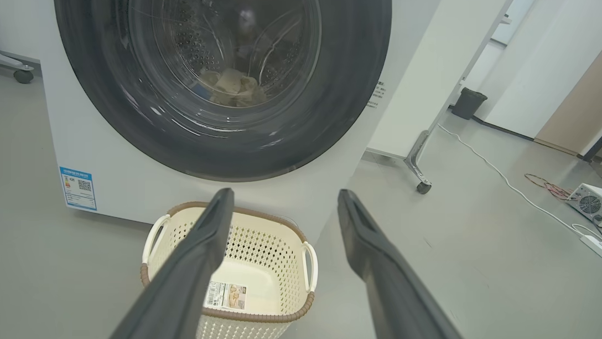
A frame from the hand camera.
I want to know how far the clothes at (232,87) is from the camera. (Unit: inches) 18.9
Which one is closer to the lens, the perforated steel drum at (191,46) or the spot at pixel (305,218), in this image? perforated steel drum at (191,46)
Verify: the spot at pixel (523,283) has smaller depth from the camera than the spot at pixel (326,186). no
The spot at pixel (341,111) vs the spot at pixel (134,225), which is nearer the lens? spot at pixel (341,111)
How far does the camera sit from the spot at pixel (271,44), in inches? 16.5
